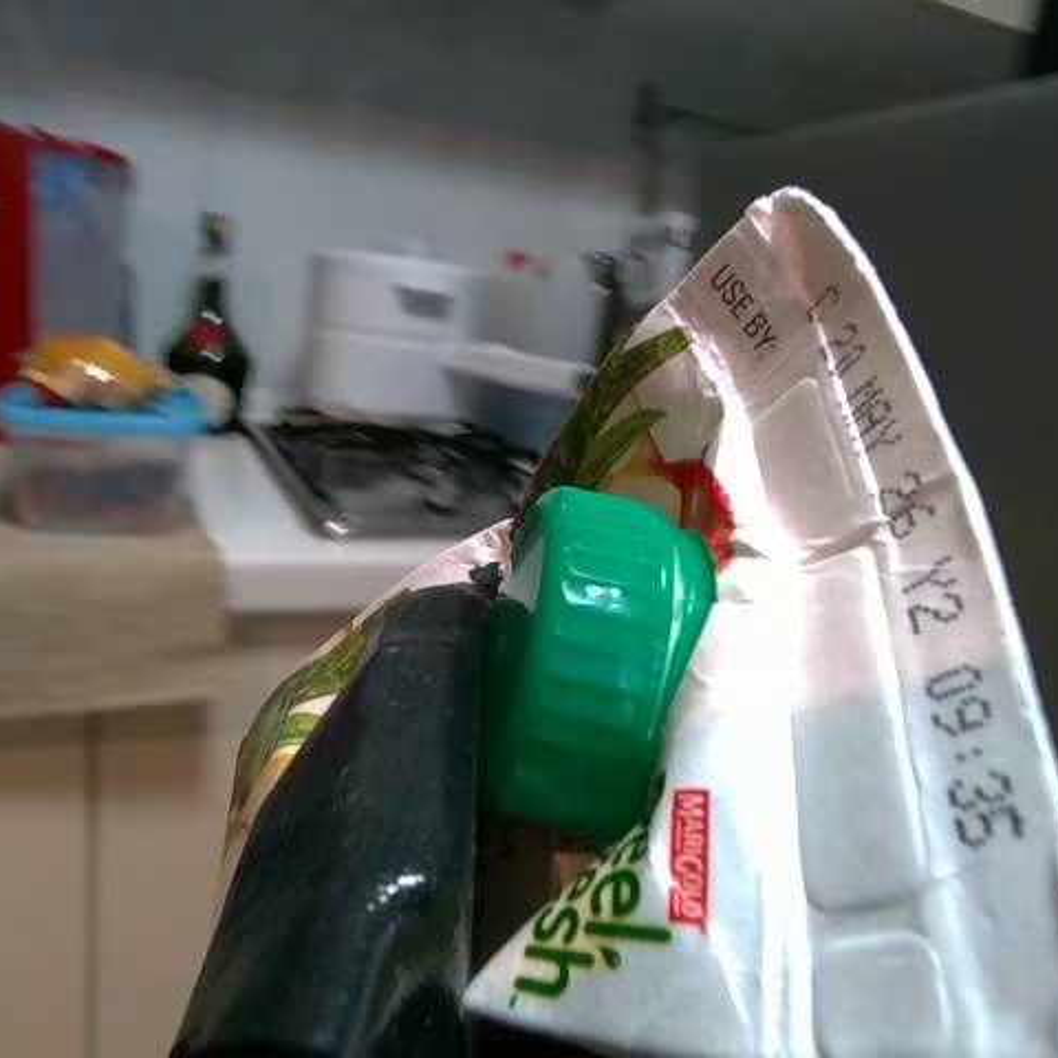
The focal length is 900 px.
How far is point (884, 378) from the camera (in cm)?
7.3
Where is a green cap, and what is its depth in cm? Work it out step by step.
Location: (609, 589)
Opposite edges: (533, 821), (635, 502)
Size in the image = √((635 − 533)² + (821 − 502)²) = 335 px
Real size ≈ 2.8 cm
Distance from the camera = focal length × real size / size in the image = 900 × 2.8 / 335 = 7.5 cm
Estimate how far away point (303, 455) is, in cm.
80.1
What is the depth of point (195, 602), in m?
0.50
